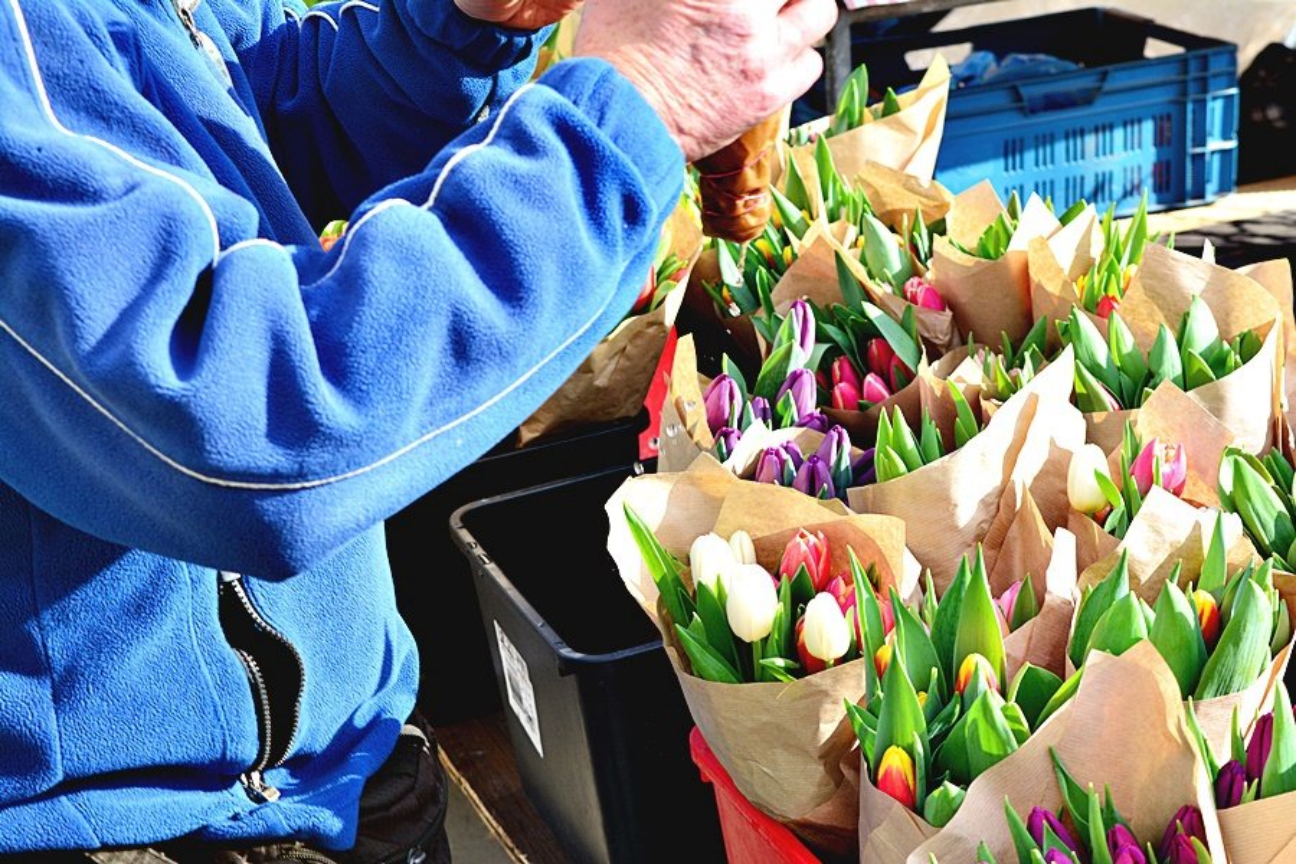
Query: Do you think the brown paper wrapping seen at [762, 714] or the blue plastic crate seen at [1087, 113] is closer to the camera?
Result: the brown paper wrapping
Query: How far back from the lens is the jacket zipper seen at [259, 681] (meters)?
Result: roughly 1.5 metres
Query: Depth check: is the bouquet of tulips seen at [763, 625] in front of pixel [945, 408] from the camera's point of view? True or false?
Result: true
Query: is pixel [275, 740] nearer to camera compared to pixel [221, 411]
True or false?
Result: false
